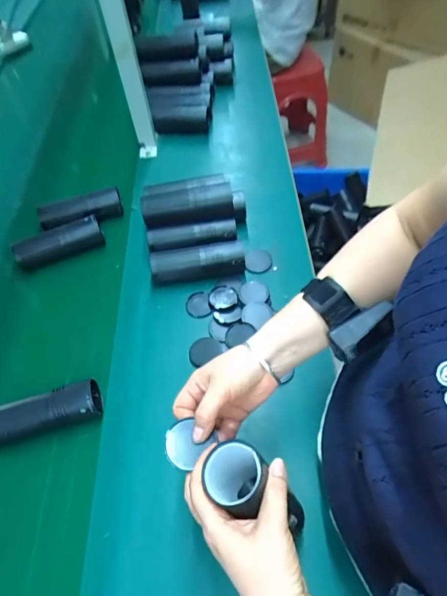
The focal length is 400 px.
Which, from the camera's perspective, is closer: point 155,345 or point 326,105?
point 155,345

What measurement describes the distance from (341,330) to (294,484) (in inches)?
12.58

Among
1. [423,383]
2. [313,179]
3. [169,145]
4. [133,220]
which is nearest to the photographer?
[423,383]

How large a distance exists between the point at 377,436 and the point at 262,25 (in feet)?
6.167

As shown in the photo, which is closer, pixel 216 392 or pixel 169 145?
pixel 216 392

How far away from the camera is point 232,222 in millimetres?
719

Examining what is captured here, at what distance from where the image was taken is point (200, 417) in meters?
0.377

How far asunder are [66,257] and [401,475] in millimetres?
703

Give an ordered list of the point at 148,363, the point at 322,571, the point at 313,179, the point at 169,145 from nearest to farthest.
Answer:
the point at 322,571
the point at 148,363
the point at 169,145
the point at 313,179

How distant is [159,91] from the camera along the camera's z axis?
1.017m

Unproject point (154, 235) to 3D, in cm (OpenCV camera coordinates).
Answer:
(-12.5, -11.2, 71.3)

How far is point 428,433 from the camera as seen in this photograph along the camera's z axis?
19.7 centimetres

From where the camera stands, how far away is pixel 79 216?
2.607 ft

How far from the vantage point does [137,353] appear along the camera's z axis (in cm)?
66.4

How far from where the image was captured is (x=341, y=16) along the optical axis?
2.254 m

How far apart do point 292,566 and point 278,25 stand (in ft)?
6.559

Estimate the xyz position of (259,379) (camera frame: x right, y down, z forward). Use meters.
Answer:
(0.035, 0.081, 0.393)

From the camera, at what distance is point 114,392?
0.633 meters

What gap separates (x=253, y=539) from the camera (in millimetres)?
304

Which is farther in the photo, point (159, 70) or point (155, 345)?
point (159, 70)

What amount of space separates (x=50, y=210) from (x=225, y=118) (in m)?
0.525

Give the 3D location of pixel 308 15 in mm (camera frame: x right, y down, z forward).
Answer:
(412, -1377, 1926)

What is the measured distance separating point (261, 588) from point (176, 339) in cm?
41.4
